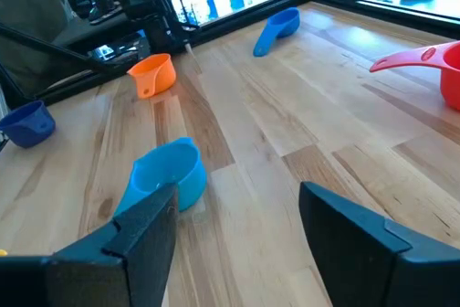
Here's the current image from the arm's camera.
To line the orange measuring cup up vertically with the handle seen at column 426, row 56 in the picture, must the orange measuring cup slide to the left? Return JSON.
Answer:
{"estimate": "no"}
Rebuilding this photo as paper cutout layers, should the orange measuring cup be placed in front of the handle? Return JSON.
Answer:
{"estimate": "no"}
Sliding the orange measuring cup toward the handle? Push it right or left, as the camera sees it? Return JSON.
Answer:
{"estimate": "right"}
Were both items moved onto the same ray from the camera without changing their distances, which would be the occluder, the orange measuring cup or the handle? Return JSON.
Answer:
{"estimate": "the handle"}
